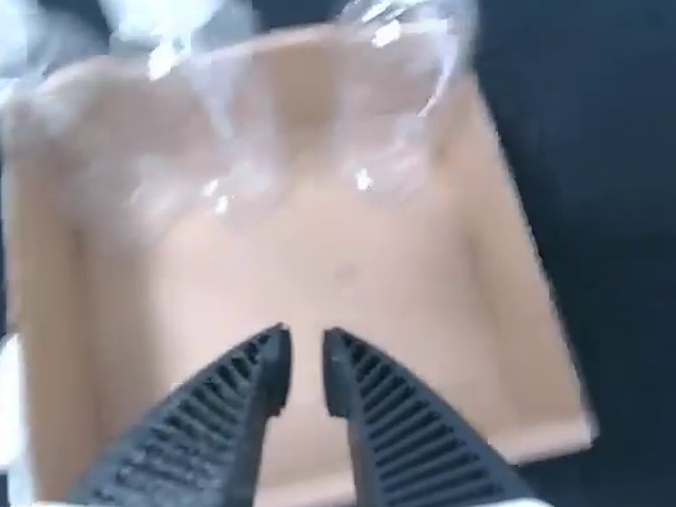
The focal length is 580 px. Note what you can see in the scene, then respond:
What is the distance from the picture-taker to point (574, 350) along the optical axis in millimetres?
222

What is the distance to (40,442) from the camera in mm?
167

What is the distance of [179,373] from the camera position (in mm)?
213

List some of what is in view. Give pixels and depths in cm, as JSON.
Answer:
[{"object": "box floor", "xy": [368, 274], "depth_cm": 22.4}]

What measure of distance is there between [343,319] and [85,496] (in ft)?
0.47

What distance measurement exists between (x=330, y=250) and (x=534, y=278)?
0.08 metres

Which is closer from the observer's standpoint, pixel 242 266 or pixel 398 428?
pixel 398 428

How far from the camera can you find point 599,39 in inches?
10.06

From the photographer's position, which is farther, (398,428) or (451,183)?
(451,183)

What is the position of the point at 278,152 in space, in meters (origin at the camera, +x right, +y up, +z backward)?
(-0.024, 0.040, -0.233)

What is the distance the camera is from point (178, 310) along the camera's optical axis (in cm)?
21.9

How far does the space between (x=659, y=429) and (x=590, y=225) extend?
8.1 centimetres

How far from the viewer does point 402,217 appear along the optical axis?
9.08 inches

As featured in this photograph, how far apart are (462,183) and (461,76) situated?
0.129ft

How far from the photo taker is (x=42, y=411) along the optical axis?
172 mm

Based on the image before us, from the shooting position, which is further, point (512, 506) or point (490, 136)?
point (490, 136)

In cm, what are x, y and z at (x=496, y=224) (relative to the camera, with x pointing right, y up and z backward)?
(5.5, 1.0, -20.2)

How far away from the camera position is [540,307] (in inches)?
7.20
